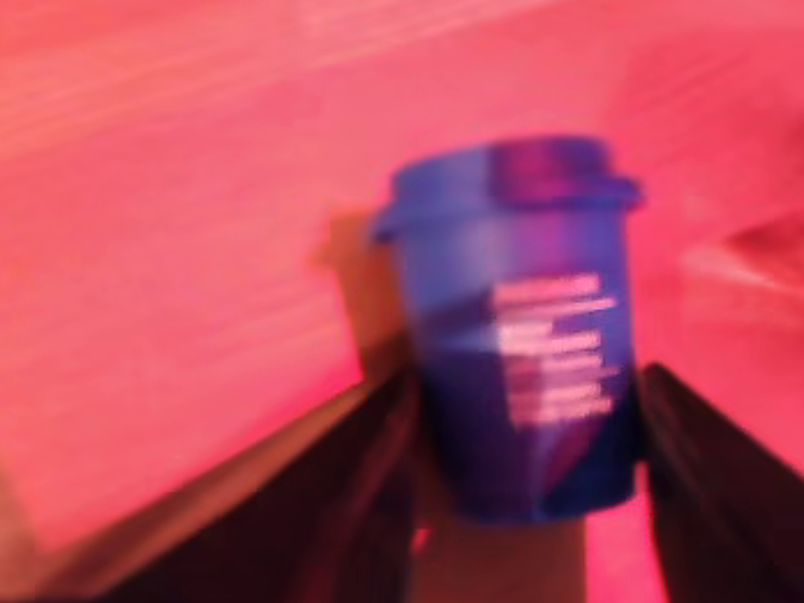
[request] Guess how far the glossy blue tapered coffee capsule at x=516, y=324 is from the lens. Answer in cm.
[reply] Its depth is about 11.7 centimeters.
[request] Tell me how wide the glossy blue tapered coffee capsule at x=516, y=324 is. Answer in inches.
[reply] Just about 1.0 inches.
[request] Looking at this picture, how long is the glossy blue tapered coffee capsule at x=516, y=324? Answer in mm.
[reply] 43 millimeters.
